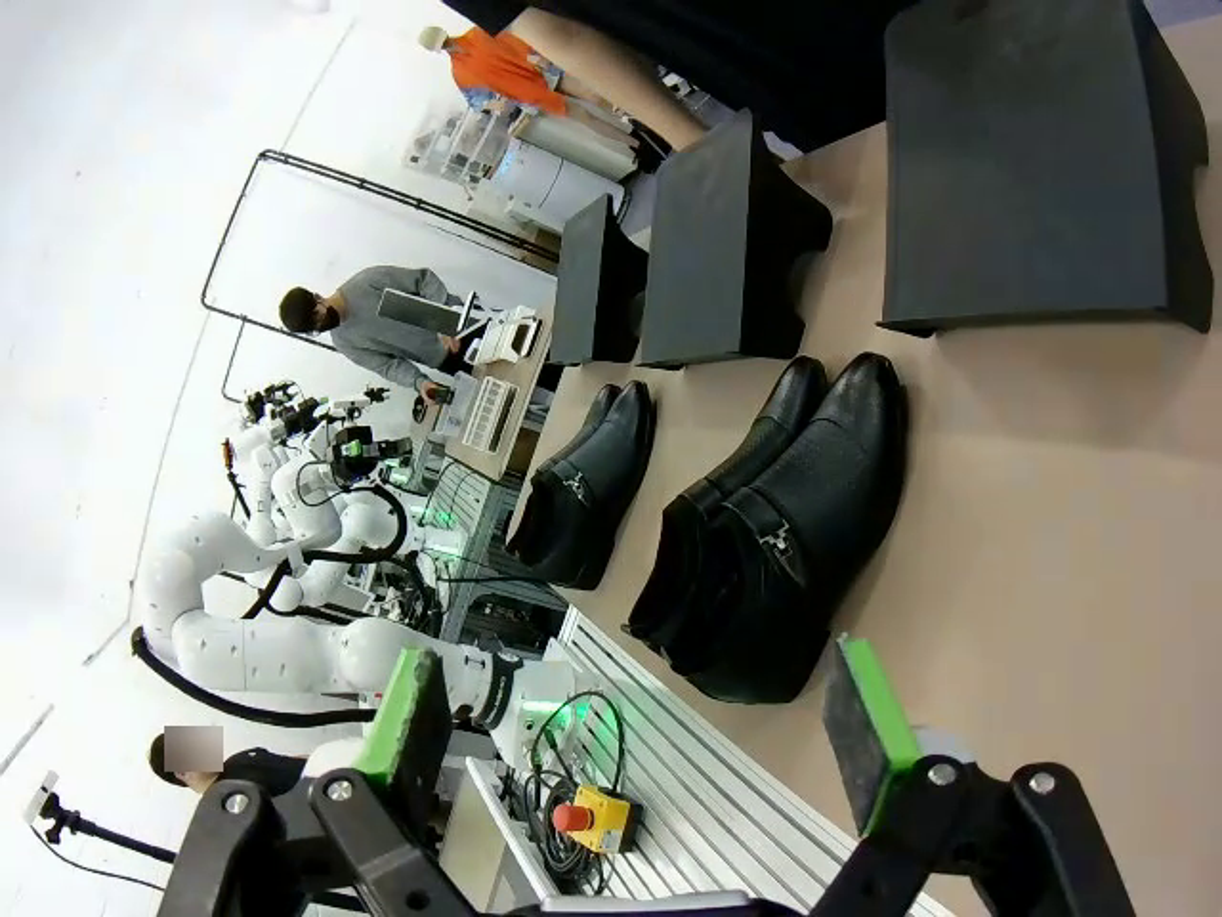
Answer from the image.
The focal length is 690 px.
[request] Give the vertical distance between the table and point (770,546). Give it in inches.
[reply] Its height is 3.0 inches.
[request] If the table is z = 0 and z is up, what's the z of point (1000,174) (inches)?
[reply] It's 3.1 inches up.
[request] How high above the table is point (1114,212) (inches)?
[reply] Its height is 2.7 inches.
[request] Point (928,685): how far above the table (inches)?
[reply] Its height is 0.0 inches.
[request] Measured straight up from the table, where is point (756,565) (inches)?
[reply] It's 3.2 inches up.
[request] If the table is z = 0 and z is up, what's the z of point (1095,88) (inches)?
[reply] It's 3.4 inches up.
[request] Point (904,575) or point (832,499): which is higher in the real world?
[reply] Point (832,499) is higher.
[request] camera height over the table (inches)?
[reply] The camera is at 14.0 inches.
